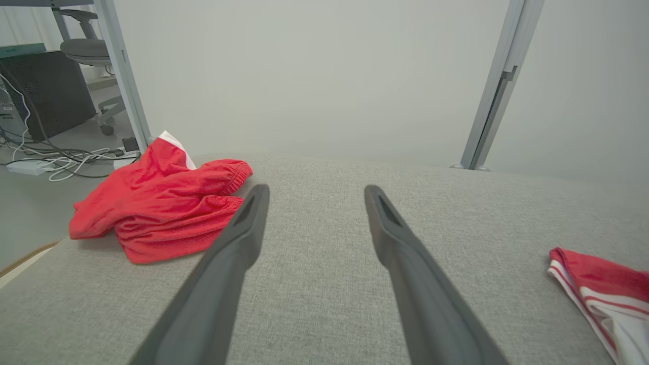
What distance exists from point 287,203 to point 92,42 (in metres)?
1.751

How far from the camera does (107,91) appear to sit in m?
2.121

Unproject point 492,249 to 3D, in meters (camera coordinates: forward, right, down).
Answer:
(0.235, 0.162, 0.072)

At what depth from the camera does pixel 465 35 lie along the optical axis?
537 millimetres

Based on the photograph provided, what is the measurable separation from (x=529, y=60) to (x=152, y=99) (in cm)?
101.2

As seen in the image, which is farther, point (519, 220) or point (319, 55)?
point (319, 55)

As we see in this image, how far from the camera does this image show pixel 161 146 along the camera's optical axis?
0.318 m

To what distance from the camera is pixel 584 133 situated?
59.1cm

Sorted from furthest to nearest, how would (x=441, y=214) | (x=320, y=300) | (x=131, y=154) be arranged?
(x=131, y=154) > (x=441, y=214) > (x=320, y=300)

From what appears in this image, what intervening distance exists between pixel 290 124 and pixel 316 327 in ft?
1.969

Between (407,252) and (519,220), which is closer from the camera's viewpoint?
(407,252)

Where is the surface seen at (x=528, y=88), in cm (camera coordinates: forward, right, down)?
(56.8, 48.3, -20.6)

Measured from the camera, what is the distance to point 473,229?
25.9 centimetres

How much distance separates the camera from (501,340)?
16.4cm

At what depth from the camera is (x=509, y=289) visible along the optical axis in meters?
0.197

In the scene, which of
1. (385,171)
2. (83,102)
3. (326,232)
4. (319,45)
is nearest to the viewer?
(326,232)

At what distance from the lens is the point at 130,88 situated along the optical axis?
74.3 centimetres

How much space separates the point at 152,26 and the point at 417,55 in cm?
68.7

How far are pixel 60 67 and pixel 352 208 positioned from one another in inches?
79.77

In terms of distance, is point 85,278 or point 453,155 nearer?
point 85,278

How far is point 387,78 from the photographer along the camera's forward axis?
608mm

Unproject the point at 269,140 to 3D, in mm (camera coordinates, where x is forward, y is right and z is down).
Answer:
(747, -166, -107)

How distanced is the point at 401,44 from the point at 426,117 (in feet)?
0.618
